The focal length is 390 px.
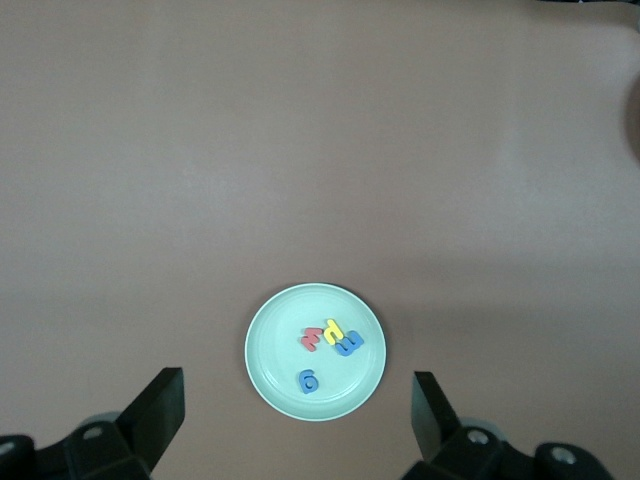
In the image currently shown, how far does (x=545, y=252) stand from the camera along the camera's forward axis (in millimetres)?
564

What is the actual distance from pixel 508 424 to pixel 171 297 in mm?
538

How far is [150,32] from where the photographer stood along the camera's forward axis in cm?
55.1

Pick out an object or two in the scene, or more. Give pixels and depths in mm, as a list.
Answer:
- green plate (270, 360): 568 mm

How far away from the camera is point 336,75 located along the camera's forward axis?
0.553 m

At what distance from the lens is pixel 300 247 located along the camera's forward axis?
566 millimetres

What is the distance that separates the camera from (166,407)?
0.440ft

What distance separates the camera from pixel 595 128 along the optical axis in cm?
55.5

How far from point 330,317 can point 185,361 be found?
22.6 centimetres

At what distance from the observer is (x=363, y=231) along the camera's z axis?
56.4 cm

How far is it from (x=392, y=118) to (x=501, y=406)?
456mm

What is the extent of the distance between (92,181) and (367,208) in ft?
1.322

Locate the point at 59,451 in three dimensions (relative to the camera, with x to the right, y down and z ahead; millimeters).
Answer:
(-71, 56, 104)

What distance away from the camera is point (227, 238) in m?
0.566

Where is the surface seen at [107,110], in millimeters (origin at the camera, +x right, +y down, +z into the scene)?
(-312, -194, 557)
